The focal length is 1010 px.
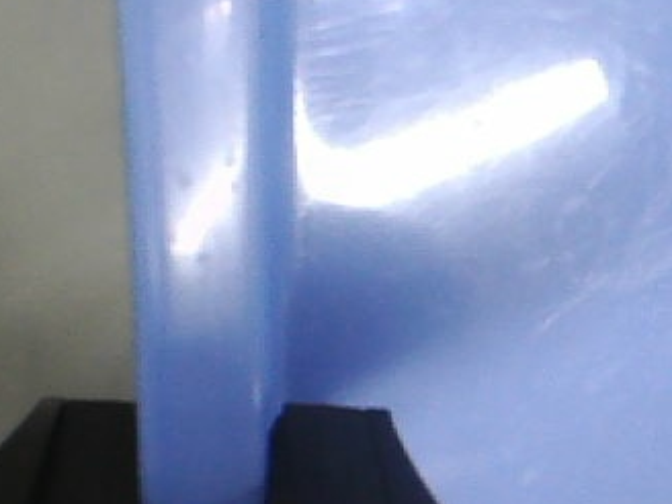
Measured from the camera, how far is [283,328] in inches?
5.51

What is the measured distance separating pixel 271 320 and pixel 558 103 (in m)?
0.048

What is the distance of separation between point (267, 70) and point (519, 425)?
67 mm

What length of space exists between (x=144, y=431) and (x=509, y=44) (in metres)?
0.067

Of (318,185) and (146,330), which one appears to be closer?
(146,330)

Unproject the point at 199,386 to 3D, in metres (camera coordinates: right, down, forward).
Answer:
(-0.013, 0.013, 0.096)

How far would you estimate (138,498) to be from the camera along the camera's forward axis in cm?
9.3

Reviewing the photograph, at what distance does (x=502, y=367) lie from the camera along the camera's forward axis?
0.473ft

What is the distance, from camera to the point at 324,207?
0.444 feet

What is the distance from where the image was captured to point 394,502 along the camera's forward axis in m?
0.093

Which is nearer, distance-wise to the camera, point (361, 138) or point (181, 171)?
point (181, 171)

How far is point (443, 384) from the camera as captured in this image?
145 millimetres

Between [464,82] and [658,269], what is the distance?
1.46 inches

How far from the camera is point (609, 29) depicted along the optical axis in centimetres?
13.1

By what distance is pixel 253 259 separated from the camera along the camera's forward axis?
0.094 m

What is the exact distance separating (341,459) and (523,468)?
0.197 ft

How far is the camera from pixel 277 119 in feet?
0.411

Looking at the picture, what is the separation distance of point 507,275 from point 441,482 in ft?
0.114

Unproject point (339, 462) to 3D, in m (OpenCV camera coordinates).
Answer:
(0.000, 0.020, 0.099)

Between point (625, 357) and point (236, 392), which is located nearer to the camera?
point (236, 392)

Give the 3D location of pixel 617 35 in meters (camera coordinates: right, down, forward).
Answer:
(0.034, -0.026, 0.132)
